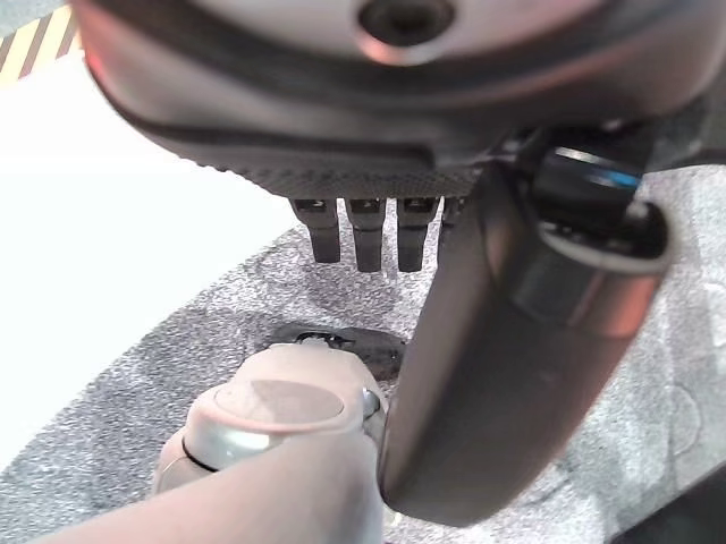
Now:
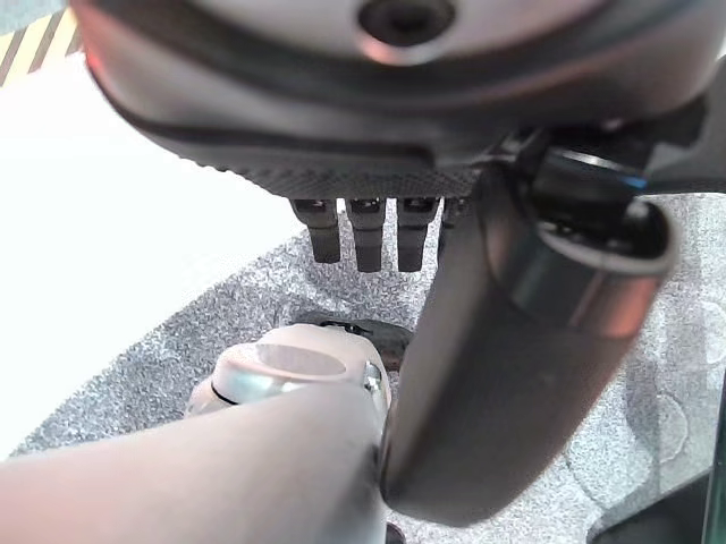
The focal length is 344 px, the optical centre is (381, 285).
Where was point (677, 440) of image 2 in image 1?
[690, 431]
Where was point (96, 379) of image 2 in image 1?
[66, 411]
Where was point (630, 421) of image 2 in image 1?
[639, 414]
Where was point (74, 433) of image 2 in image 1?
[46, 470]
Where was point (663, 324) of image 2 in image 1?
[664, 310]
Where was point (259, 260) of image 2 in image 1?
[231, 272]
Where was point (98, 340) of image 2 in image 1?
[65, 370]
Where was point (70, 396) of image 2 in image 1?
[40, 430]
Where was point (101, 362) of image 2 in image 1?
[69, 392]
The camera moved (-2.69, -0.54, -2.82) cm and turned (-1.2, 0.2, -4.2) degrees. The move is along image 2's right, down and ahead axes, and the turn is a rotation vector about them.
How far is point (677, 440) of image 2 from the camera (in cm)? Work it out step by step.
In image 1: (690, 431)
Lens distortion: small
Corrected for the turn = (690, 431) rotated by (1.2, -0.2, 4.2) degrees = (674, 444)
Disparity in y = 444 - 440 = 4 px, too small to triangulate
Depth ≈ 56.1 cm
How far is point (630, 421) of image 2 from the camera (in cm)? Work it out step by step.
In image 1: (639, 414)
Lens distortion: small
Corrected for the turn = (639, 414) rotated by (1.2, -0.2, 4.2) degrees = (625, 424)
Disparity in x = 625 - 630 = -5 px, too small to triangulate
Depth ≈ 55.2 cm
